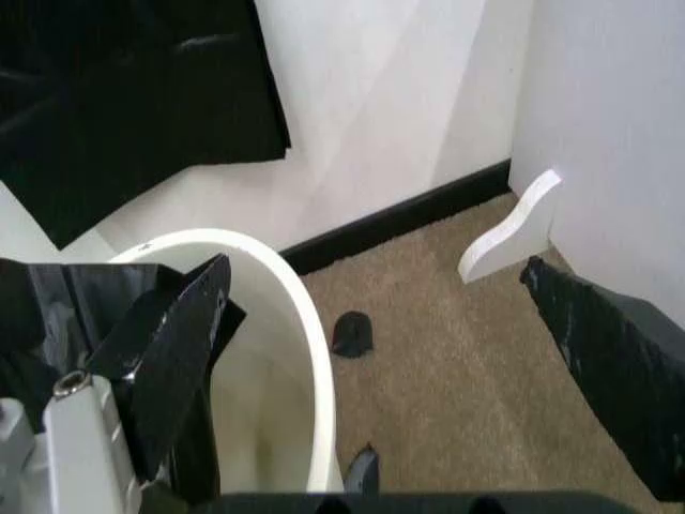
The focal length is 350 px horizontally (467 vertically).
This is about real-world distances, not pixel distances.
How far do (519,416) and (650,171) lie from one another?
9.56 inches

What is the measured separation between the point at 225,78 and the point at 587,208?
462 mm

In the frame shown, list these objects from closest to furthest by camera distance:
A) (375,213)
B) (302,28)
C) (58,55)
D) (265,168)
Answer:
1. (58,55)
2. (302,28)
3. (265,168)
4. (375,213)

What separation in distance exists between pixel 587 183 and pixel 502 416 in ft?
0.808

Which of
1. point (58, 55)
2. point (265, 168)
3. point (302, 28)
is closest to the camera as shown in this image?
point (58, 55)

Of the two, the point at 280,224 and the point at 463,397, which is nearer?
the point at 463,397

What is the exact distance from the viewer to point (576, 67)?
1.370 feet

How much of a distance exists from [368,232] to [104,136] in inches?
15.10

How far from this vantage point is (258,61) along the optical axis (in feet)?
1.184

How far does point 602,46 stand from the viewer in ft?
1.237

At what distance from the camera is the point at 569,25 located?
0.413 m

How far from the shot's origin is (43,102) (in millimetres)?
350

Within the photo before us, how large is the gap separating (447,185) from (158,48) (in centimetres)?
44.4

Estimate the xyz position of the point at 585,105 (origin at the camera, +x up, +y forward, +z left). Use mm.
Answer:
(139, 416, -301)

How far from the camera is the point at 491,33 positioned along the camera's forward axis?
46.6cm

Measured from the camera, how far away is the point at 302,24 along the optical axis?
1.331 ft

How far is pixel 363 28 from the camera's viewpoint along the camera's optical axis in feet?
1.393

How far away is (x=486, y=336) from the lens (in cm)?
48.7

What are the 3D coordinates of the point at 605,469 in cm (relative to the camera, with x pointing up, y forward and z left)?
(-17.2, 37.5, -29.3)

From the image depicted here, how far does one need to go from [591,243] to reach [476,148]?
0.195 m

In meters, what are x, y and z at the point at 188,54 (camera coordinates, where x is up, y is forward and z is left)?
(0.158, 0.358, 0.152)

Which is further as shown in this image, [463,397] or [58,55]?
[463,397]
